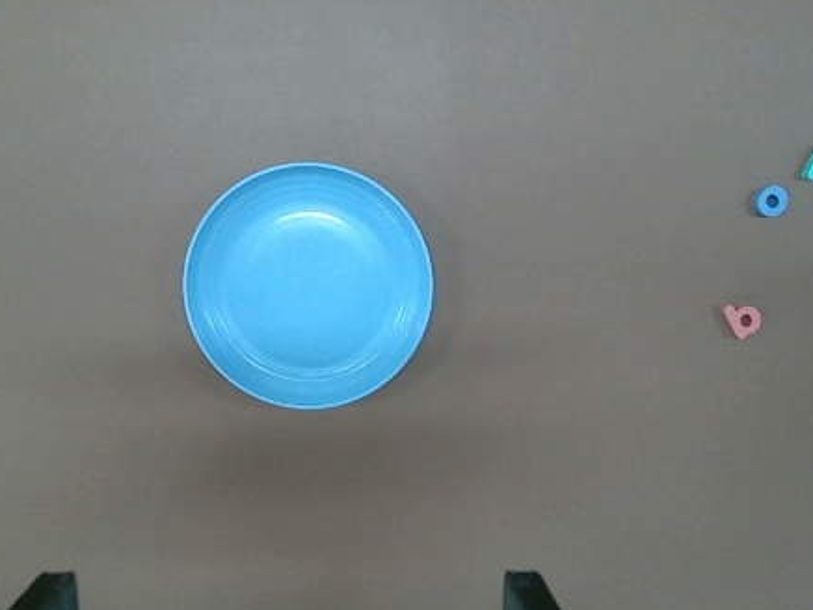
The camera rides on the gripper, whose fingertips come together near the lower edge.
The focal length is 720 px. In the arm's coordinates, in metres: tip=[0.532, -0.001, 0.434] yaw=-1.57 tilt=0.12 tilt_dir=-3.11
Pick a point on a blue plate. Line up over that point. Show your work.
Blue plate: pixel (306, 265)
Going straight down, the gripper lands at: (324, 282)
Gap right in the image ≈ -0.014 m
Gap up in the image ≈ 0.014 m
Image right, in the arm's axes = (cos(yaw), sin(yaw)) = (cos(-1.57), sin(-1.57)) = (0.001, -1.000)
Image up, in the arm's axes = (-sin(yaw), cos(yaw)) = (1.000, 0.001)
Move = gap right · image right + gap up · image up = -0.014 · (0.001, -1.000) + 0.014 · (1.000, 0.001) = (0.014, 0.014) m
Target = tip + move = (0.532, -0.001) + (0.014, 0.014) = (0.546, 0.013) m
Distance to move = √(0.014² + 0.014²) = 0.01980 m
Lined up before the move (within 0.02 m)? 0.01980 < 0.02, so yes
